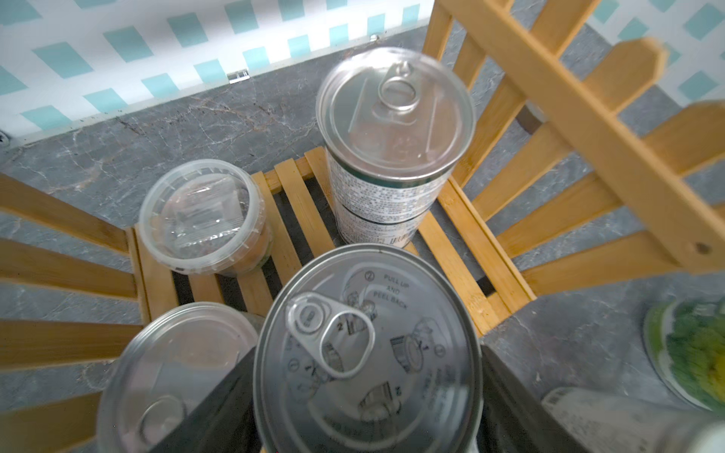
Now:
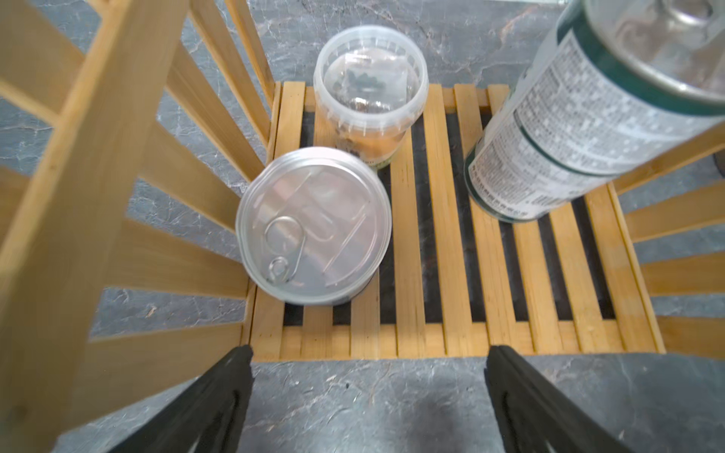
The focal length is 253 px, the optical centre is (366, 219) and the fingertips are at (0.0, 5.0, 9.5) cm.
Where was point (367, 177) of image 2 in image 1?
[227, 314]
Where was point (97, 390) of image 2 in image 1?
out of view
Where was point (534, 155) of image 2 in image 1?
[363, 221]
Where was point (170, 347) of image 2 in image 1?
out of view
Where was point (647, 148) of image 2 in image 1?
[423, 199]
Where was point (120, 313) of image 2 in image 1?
out of view
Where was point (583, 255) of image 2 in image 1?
[454, 251]
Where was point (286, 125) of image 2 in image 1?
[151, 269]
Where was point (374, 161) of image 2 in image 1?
[253, 264]
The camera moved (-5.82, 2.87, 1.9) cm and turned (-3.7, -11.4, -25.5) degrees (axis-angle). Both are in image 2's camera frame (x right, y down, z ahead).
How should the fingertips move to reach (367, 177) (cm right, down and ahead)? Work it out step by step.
Match in image 1: (227, 314)
Lens distortion: small
Corrected for the turn = (227, 314) rotated by (3.7, 11.4, 25.5) degrees = (267, 237)
Parallax in x = 267 − 367 = -100 px
Pixels from centre = 267 − 366 = -99 px
Depth = (focal length × move right − pixels from centre × move ahead) ÷ parallax = (253 × (-5.82) − (-99) × 1.9) ÷ (-100) = (-1472.46 − (-188.1)) ÷ (-100) = -1284.36 ÷ (-100) = 12.8 cm
Right of the camera = (x − centre x) × depth ÷ focal length = (367 − 366) × 12.8 ÷ 253 = 0.1 cm
Down from the camera = (y − centre y) × depth ÷ focal length = (177 − 219) × 12.8 ÷ 253 = -2.1 cm
From the fingertips = (right, down, depth) − fingertips = (0.1, -2.1, 12.8) − (0.0, 5.0, 9.5) = (0.1, -7.1, 3.3) cm
Is that point where the fingertips would close? no
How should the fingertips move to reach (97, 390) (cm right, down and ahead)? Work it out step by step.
Match in image 1: out of view, so can't triangulate
Depth by eye ≈ 7.6 cm
Right of the camera ≈ -8.1 cm
Down from the camera ≈ 4.8 cm
From the fingertips = (right, down, depth) − fingertips = (-8.1, 4.8, 7.6) − (0.0, 5.0, 9.5) = (-8.1, -0.2, -1.9) cm
Is that point where the fingertips would close? no
